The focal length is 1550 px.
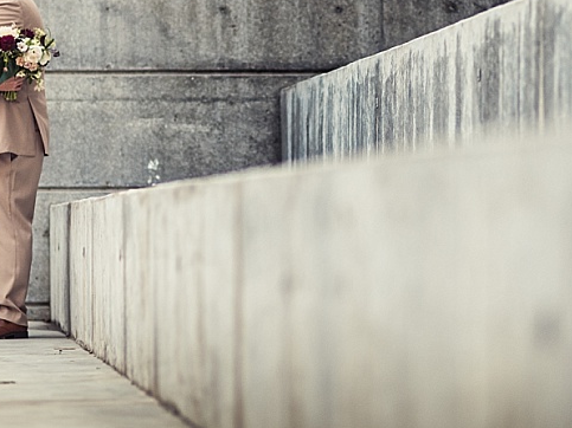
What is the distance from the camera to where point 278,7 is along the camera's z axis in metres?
11.8

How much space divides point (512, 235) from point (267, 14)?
1005 centimetres

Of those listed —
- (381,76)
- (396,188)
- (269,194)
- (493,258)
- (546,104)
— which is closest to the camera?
(493,258)

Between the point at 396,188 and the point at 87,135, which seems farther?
the point at 87,135

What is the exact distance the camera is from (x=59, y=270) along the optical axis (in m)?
9.42

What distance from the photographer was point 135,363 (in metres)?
5.35

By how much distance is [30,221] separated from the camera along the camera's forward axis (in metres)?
8.37

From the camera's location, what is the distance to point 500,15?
601 centimetres

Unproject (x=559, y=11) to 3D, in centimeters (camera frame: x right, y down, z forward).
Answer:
(91, -67, 514)

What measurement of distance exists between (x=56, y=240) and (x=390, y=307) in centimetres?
761

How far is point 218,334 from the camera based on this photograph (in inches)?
145

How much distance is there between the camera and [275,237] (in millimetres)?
3044

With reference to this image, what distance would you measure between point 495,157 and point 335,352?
2.75 feet

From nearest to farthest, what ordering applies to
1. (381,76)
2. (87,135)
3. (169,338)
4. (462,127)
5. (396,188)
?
(396,188) → (169,338) → (462,127) → (381,76) → (87,135)

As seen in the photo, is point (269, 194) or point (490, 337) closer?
point (490, 337)

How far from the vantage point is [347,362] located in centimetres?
259

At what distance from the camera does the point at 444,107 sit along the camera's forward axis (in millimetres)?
6807

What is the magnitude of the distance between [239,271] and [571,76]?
79.9 inches

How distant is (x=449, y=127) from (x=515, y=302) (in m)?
4.91

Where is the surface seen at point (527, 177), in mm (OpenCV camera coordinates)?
(279, -42, 1801)

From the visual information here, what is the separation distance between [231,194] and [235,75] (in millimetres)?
8476

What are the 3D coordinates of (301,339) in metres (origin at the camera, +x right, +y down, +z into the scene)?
(0.03, 0.23, 2.90)
